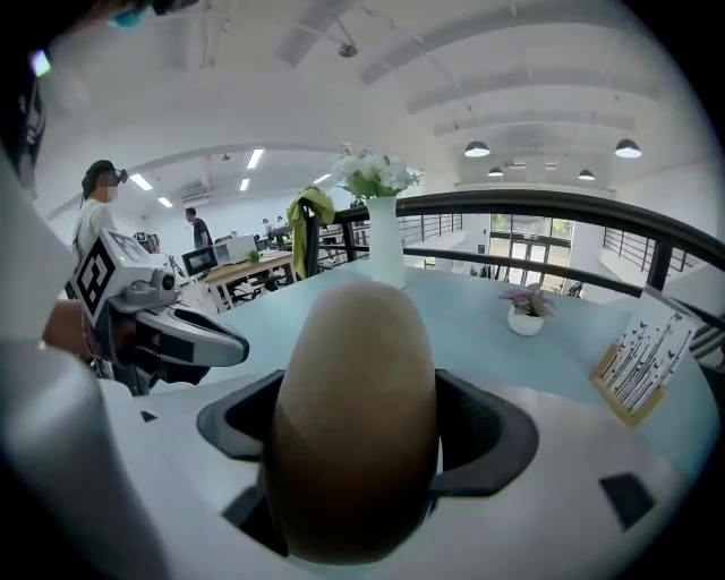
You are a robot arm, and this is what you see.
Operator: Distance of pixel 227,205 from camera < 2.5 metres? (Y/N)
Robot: N.
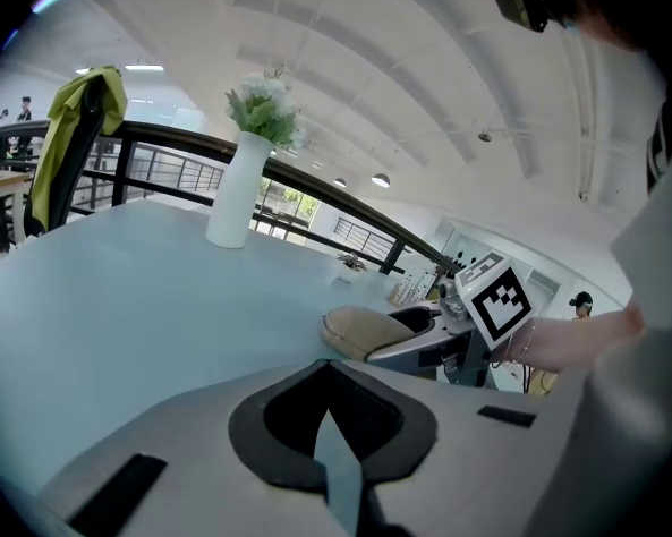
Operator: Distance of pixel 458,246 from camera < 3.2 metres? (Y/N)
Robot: N.
